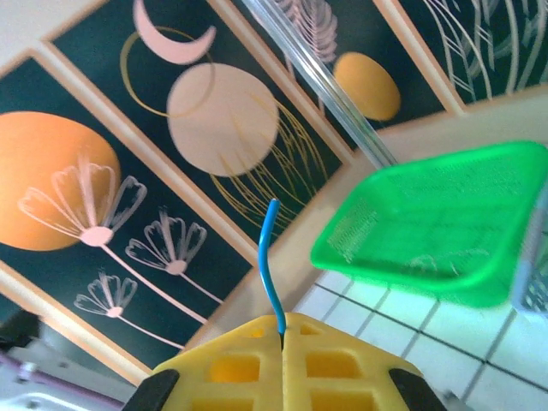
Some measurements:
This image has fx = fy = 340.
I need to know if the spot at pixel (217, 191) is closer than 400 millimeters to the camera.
No.

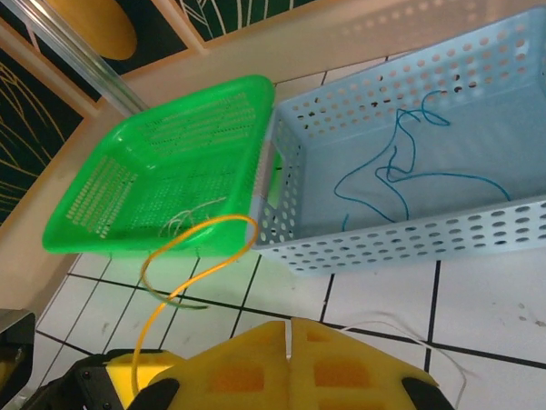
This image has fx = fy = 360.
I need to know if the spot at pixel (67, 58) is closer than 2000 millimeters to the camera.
Yes.

